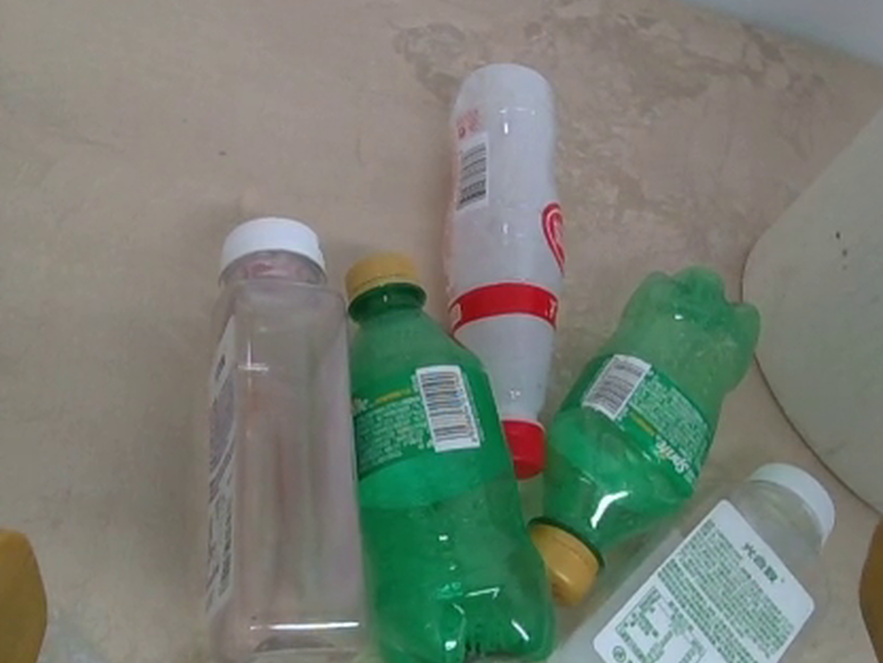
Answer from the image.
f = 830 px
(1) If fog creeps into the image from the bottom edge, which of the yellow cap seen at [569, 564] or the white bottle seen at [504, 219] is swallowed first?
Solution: the yellow cap
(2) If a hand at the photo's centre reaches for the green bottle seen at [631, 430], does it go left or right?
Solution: right
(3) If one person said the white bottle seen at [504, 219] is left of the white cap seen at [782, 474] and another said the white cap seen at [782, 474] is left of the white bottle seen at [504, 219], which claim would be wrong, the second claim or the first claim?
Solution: the second claim
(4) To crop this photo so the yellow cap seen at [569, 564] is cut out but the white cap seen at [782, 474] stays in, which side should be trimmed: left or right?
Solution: left
